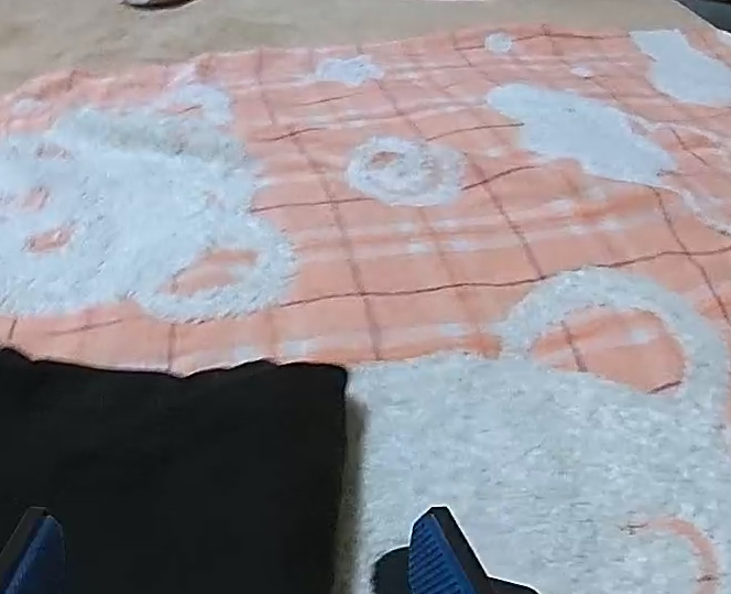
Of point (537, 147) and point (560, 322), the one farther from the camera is point (537, 147).
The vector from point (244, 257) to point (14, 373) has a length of 11.8 cm.
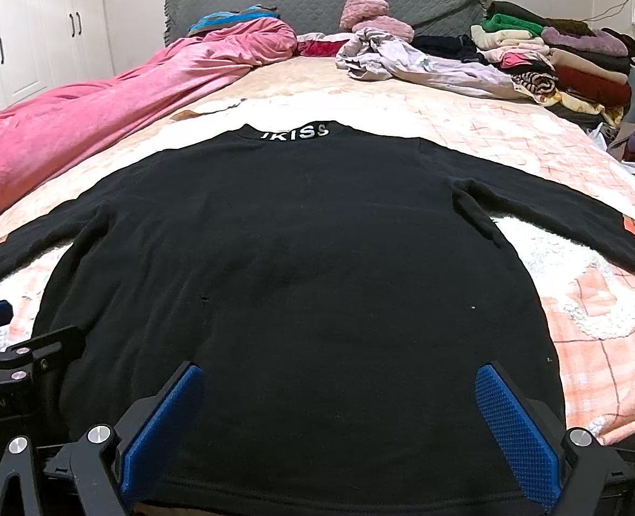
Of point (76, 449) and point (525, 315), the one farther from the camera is point (525, 315).
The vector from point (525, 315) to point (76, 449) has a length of 23.2 cm.
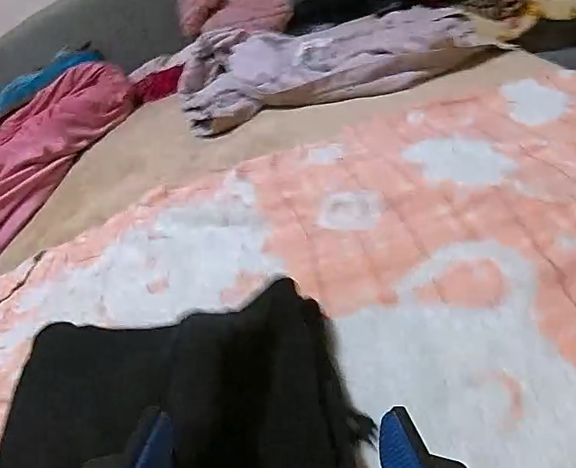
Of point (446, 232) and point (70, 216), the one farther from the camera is point (70, 216).
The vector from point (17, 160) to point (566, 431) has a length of 120.5 cm.
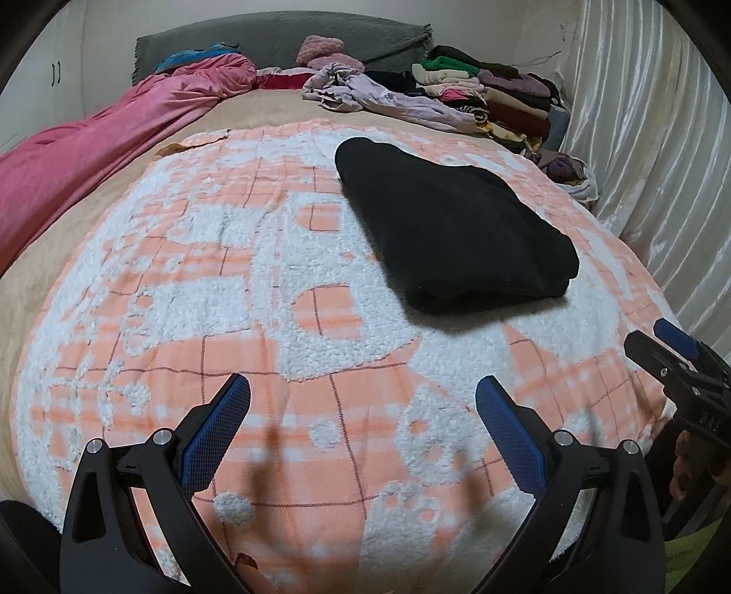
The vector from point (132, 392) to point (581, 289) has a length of 42.4 cm.
